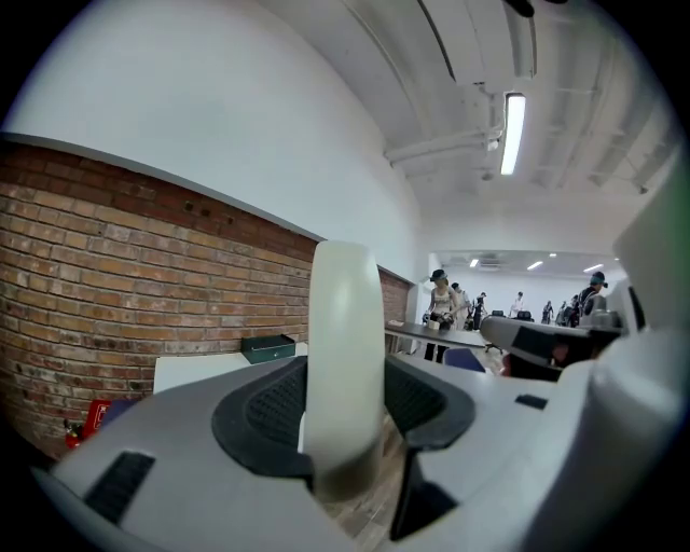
<question>Which one's further back, the surface at (320,263) or the surface at (421,212)?</question>
<answer>The surface at (421,212)</answer>
<question>Give me the range from the camera to the surface at (494,230). [m]</question>
<answer>About 2.45 m</answer>
<question>What's the camera's distance to the surface at (404,319) (m)?</question>
<answer>About 3.09 m</answer>
<question>hey which is further back, the surface at (197,315) or the surface at (438,194)</question>
<answer>The surface at (438,194)</answer>
<question>Checking: how far is the surface at (466,218) from my camera right now (m)?</question>
<answer>About 2.78 m</answer>
<question>Between the surface at (438,194) and the surface at (421,212), what's the distance (m)?</question>
<answer>About 0.56 m</answer>
